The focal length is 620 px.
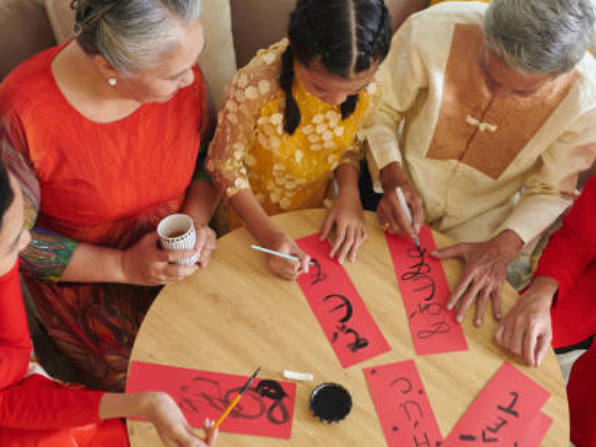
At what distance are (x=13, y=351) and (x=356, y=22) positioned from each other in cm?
97

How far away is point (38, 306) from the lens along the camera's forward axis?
169cm

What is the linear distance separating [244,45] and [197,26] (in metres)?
0.96

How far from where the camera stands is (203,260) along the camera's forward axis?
1.43 metres

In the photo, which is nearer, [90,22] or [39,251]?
[90,22]

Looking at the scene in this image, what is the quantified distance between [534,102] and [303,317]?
81 centimetres

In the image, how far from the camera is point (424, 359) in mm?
1328

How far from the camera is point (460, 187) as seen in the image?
1811mm

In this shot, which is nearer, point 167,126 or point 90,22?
point 90,22

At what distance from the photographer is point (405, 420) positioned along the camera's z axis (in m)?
1.24

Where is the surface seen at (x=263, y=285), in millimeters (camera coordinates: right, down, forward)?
(-80, 142, 1430)

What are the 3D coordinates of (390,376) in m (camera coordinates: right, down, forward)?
(0.19, 0.32, 1.30)

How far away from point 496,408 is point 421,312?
0.26 metres

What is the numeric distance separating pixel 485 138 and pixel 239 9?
0.98 m

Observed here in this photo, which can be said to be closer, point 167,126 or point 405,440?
point 405,440

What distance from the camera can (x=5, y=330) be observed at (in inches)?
50.8

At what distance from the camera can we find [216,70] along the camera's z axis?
6.71ft

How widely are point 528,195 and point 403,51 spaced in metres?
0.52

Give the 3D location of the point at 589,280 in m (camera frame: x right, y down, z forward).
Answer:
(0.78, 0.15, 1.64)

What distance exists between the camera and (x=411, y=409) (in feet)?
4.12

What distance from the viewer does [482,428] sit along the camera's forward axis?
1.23 meters
